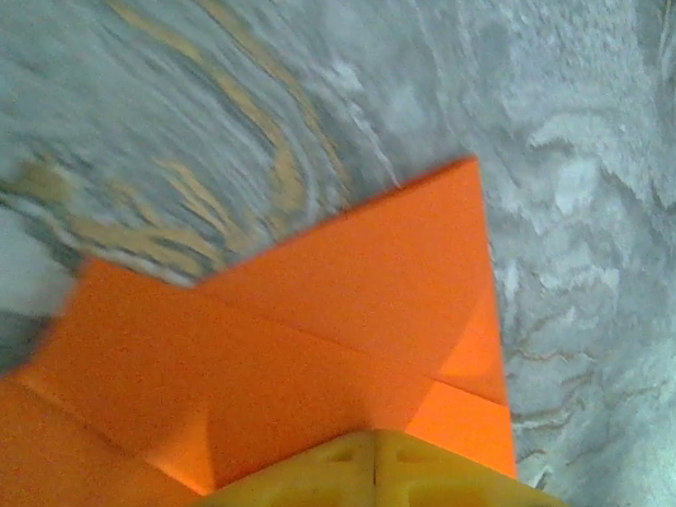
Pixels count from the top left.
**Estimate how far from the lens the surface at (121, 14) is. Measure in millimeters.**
around 59 millimeters

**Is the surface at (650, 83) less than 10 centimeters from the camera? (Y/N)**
N

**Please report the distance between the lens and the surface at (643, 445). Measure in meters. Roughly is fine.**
around 0.20 meters

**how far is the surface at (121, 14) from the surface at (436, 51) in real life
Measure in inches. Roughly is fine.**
around 2 inches

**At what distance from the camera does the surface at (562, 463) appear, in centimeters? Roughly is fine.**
around 15 centimeters

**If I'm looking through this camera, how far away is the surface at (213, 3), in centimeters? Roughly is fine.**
around 7 centimeters

